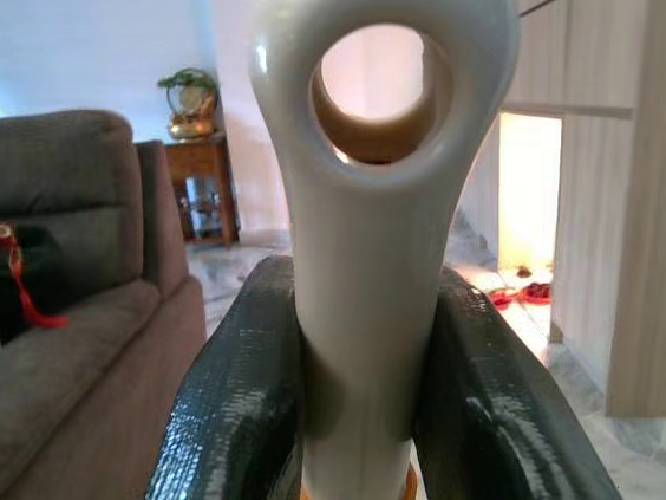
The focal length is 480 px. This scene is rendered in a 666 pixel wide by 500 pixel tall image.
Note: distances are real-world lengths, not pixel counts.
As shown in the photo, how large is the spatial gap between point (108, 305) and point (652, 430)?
1287 millimetres

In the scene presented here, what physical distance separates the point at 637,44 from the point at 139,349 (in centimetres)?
117.3

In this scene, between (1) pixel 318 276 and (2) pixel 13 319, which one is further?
(2) pixel 13 319

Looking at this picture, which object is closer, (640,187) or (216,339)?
(216,339)

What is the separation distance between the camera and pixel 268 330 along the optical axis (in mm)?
67

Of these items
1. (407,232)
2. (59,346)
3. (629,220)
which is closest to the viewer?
(407,232)

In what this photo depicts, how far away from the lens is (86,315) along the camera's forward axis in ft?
2.88

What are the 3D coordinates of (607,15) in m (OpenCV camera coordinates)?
(0.627, -0.535, 1.104)

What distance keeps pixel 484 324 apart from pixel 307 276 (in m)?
0.03

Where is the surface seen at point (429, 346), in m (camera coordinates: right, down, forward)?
(0.014, 0.014, 0.070)

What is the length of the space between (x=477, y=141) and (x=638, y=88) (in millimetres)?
1170

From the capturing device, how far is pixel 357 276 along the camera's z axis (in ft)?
0.20

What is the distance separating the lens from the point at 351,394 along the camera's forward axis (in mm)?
73

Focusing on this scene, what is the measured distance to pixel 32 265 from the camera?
2.784 ft

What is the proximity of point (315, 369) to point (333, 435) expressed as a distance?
15 millimetres

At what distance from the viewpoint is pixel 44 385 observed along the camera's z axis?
77.7 cm

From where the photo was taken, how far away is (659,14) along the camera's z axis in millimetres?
945

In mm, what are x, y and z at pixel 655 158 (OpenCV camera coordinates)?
(677, -191, 1022)

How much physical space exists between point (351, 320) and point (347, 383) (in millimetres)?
12

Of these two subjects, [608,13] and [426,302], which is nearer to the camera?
[426,302]

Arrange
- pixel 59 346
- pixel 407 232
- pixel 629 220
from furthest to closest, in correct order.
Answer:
1. pixel 629 220
2. pixel 59 346
3. pixel 407 232

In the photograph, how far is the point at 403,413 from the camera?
0.246 feet

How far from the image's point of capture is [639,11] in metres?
0.98
